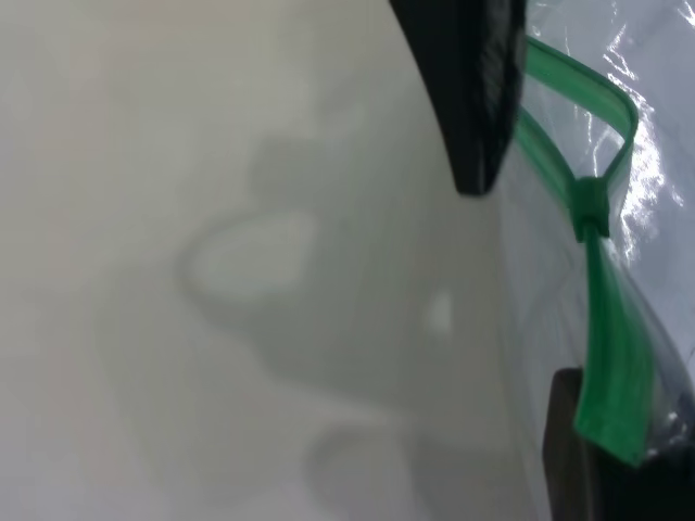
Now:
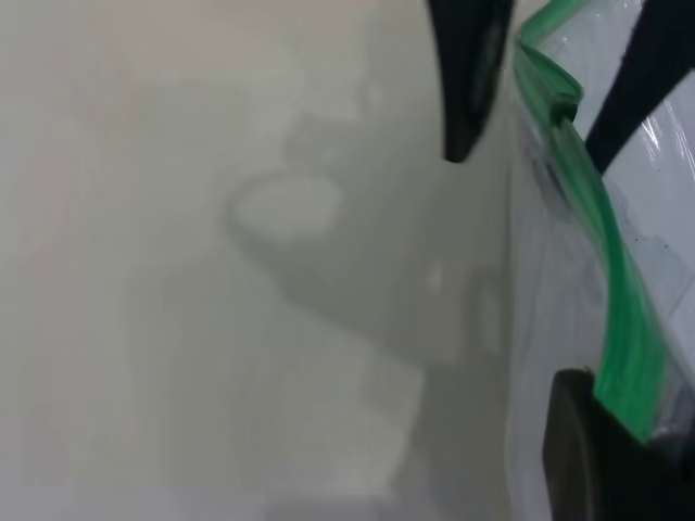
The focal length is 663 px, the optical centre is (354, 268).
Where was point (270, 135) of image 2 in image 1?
[173, 200]
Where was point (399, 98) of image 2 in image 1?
[316, 126]
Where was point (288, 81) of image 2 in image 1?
[183, 129]
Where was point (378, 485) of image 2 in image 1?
out of view
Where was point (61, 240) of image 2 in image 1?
out of view
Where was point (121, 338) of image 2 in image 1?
[36, 485]
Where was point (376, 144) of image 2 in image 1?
[298, 190]
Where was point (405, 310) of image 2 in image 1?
[362, 391]
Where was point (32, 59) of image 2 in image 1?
out of view
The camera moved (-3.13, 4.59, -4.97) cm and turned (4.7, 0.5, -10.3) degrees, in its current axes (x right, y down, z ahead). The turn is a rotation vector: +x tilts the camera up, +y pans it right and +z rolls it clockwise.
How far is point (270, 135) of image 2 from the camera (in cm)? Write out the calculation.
Match in image 1: (173, 200)
Lens distortion: small
With the camera's turn undone = (173, 200) rotated by (-4.7, -0.5, 10.3) degrees = (178, 223)
Shift in x = 178 - 270 = -92 px
Pixels from centre = 178 - 354 = -176 px
Depth = (focal length × move right - pixels from centre × move ahead) / shift = (663 × (-3.13) - (-176) × (-4.97)) / (-92) = (-2075.19 - 874.72) / (-92) = -2949.91 / (-92) = 32.1 cm
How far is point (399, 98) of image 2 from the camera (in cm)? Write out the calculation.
Match in image 1: (316, 126)
Lens distortion: small
With the camera's turn undone = (316, 126) rotated by (-4.7, -0.5, 10.3) degrees = (332, 177)
Shift in y = 177 - 98 = 79 px
Pixels from centre = 177 - 268 = -91 px
Depth = (focal length × move down - pixels from centre × move ahead) / shift = (663 × 4.59 - (-91) × (-4.97)) / 79 = (3043.17 - 452.27) / 79 = 2590.9 / 79 = 32.8 cm
